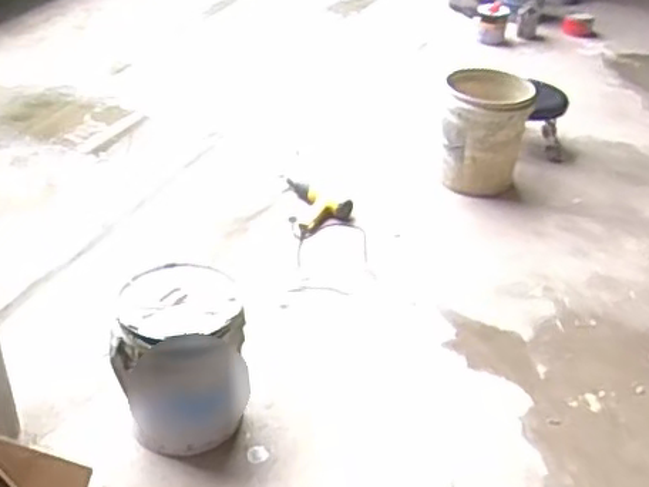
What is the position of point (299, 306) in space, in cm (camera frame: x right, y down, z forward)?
(-6.8, 17.4, 221.0)

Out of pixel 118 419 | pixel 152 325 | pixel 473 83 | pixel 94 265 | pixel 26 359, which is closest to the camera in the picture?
pixel 152 325

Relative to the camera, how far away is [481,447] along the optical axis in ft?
6.037

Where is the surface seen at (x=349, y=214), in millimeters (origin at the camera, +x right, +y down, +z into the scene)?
(82, -96, 2640)

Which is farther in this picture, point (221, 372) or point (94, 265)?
point (94, 265)

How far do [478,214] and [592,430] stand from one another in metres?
1.030

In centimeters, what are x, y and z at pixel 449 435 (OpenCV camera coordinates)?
(29.2, 44.8, 187.2)

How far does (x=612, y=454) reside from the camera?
5.746 feet

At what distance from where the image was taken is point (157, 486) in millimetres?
1710

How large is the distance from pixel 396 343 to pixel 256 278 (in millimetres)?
440

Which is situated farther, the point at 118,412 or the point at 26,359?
the point at 26,359

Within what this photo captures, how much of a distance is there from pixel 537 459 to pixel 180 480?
0.801m

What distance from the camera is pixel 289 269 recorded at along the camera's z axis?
92.35 inches

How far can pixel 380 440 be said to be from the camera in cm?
185.1

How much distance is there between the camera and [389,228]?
2561 mm

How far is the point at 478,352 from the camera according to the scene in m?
2.090

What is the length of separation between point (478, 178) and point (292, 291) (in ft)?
2.764

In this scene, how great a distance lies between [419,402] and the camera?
77.07 inches

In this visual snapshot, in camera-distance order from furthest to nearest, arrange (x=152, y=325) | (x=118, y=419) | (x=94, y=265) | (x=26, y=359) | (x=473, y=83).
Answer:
(x=473, y=83)
(x=94, y=265)
(x=26, y=359)
(x=118, y=419)
(x=152, y=325)

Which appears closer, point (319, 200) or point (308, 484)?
point (308, 484)

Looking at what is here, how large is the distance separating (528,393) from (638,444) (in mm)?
309

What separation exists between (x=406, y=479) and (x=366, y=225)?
1.007m

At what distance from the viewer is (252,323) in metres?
2.098
